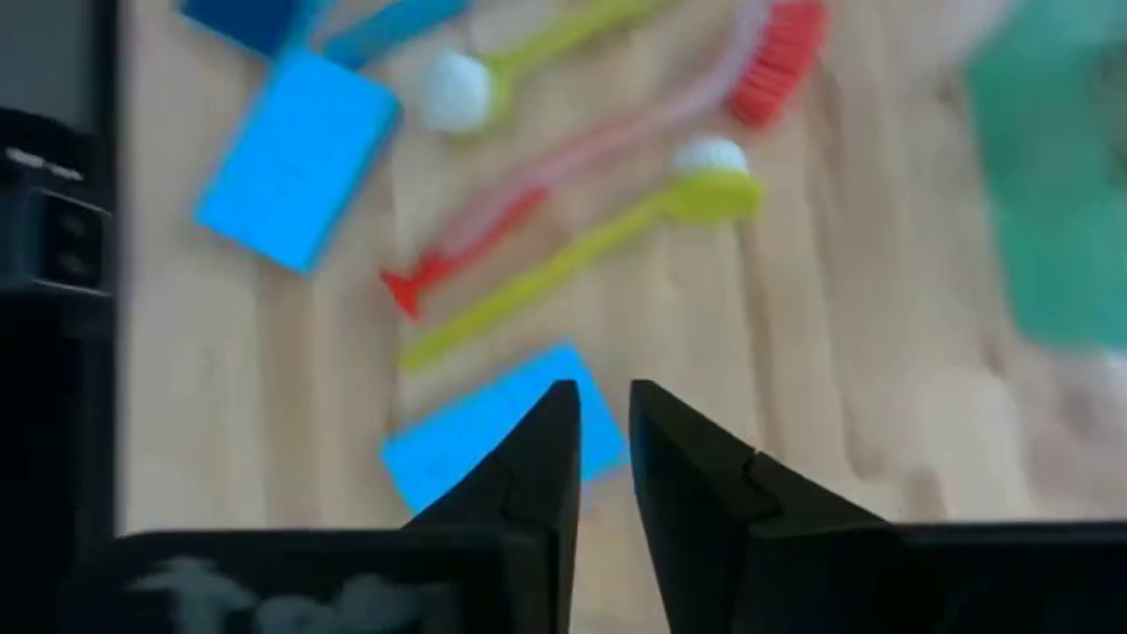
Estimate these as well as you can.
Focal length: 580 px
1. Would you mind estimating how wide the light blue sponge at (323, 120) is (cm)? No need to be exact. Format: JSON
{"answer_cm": 6}
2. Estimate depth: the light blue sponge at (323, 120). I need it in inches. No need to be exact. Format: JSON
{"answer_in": 11}
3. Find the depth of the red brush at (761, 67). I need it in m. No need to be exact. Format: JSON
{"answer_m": 0.28}
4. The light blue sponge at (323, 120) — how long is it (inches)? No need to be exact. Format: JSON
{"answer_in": 4}
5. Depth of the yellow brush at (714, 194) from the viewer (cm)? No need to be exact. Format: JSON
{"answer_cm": 27}
